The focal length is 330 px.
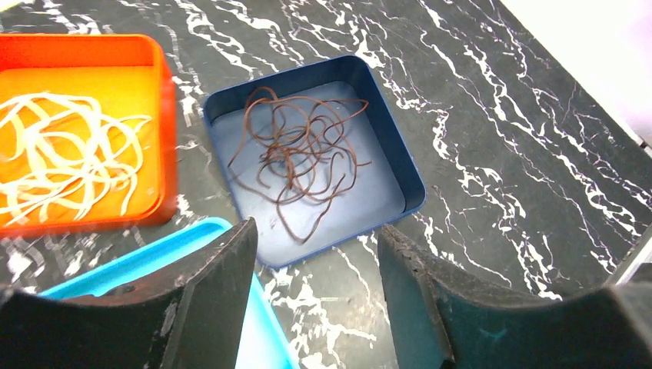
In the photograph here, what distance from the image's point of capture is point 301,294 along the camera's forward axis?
1.152 feet

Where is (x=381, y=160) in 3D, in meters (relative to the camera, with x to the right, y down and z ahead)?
(0.074, -0.033, 0.398)

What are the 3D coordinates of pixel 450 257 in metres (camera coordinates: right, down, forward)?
(0.152, 0.081, 0.387)

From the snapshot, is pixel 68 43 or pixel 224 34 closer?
pixel 68 43

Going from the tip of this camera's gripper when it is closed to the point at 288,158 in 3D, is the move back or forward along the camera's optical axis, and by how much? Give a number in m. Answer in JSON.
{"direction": "forward", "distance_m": 0.229}

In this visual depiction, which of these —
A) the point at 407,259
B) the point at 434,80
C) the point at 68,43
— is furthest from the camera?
the point at 434,80

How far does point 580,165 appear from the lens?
445 mm

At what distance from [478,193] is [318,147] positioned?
0.207 meters

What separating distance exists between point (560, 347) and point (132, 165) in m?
0.385

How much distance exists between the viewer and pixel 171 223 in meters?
0.347

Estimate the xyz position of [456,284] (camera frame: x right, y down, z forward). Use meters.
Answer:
(0.032, 0.022, 0.077)

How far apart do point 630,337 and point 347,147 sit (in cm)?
36.8

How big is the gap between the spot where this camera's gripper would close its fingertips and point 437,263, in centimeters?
6.6

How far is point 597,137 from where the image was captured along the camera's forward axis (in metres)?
0.461

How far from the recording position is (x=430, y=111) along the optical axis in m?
0.427

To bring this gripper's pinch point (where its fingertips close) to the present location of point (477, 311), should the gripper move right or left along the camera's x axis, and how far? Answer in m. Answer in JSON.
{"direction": "right", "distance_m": 0.029}

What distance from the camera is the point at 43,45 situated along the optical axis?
0.325 metres

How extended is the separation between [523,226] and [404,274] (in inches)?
15.13

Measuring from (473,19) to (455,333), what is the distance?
52.5cm

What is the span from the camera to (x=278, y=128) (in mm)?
386

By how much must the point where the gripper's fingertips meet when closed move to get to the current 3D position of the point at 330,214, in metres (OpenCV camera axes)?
(0.015, 0.013, 0.224)

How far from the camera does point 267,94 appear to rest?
1.226 feet

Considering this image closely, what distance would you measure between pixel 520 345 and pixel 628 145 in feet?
1.937

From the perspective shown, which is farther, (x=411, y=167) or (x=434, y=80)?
(x=434, y=80)

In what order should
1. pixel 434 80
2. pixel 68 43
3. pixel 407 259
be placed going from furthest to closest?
pixel 434 80
pixel 68 43
pixel 407 259

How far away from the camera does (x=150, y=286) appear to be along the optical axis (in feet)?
0.245

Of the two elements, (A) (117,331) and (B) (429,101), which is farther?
(B) (429,101)
